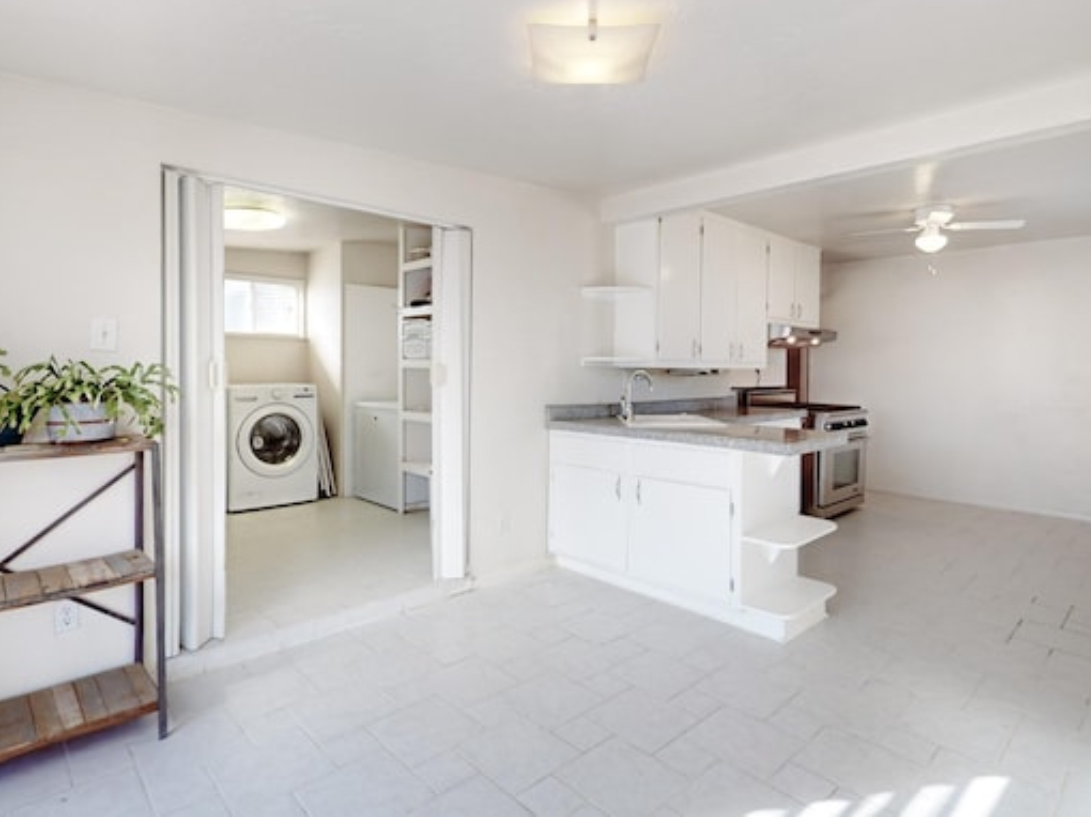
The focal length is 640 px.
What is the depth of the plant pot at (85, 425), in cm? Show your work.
Edges: (45, 424), (118, 420)
Physical size ≈ 24.0 cm
Size in the image = √((118 − 45)² + (424 − 420)²) = 73 px
Depth = focal length × physical size ÷ size in the image = 640 × 24.0 ÷ 73 = 210.4 cm
